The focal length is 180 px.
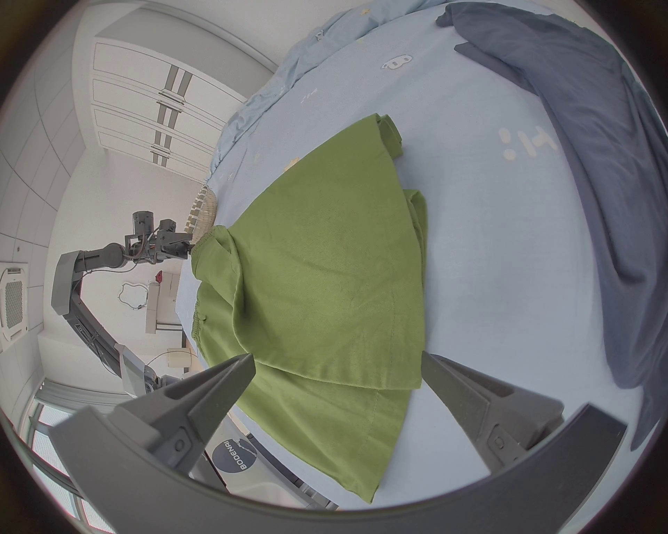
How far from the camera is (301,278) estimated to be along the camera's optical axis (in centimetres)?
17.3

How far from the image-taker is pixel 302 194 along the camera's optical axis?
0.556 ft

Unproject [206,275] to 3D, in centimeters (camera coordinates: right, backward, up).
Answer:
(-21.9, -27.4, -1.4)

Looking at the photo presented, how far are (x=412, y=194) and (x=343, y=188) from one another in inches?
2.24

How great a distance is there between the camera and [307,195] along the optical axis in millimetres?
166

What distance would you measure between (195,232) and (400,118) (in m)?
0.570

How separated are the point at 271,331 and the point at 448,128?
26.5cm

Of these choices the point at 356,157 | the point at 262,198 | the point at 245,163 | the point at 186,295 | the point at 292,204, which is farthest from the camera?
the point at 186,295

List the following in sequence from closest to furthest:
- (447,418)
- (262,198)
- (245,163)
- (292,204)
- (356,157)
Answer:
(447,418), (356,157), (292,204), (262,198), (245,163)

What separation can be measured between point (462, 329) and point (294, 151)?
0.334m

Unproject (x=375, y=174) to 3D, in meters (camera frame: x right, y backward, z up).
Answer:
(0.032, -0.124, 0.070)

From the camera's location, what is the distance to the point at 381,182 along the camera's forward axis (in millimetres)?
124

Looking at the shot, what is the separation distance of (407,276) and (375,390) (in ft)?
0.277

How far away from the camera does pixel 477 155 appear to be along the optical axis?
102 mm

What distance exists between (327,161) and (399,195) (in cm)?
7.3

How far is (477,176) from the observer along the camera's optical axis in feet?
0.331

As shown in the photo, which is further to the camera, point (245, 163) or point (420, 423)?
point (245, 163)

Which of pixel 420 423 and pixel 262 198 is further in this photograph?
pixel 262 198

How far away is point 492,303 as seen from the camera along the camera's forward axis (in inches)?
3.39

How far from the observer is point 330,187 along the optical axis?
150mm

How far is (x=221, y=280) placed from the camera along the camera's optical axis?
0.251 metres

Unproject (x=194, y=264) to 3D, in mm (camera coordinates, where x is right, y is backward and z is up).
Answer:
(-271, -300, 6)

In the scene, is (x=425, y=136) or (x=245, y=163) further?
(x=245, y=163)
